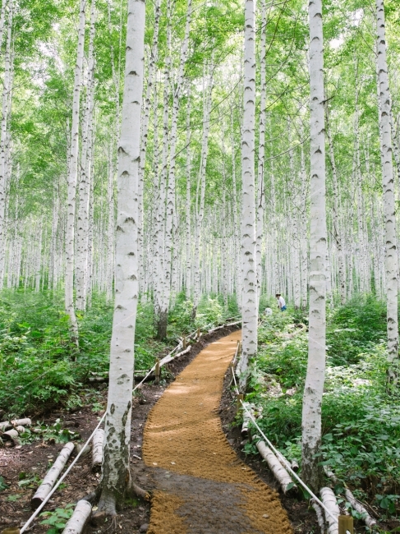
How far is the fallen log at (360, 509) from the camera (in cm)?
341.6
